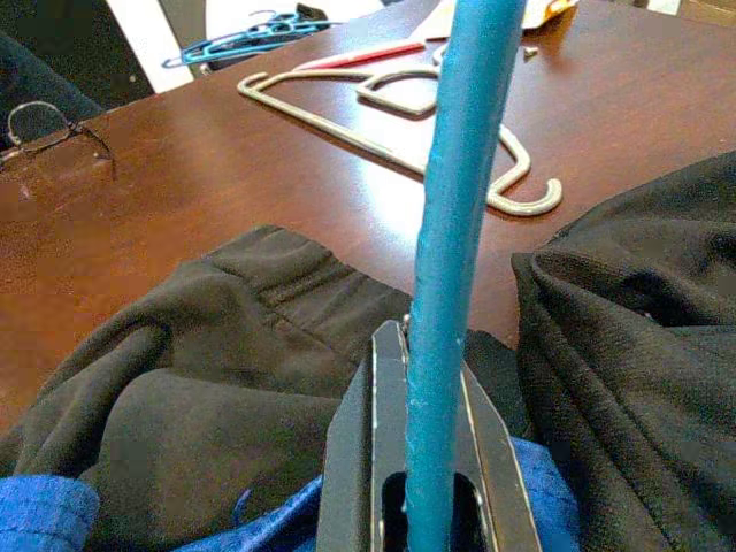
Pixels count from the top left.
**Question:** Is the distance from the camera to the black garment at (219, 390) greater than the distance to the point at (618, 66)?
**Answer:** No.

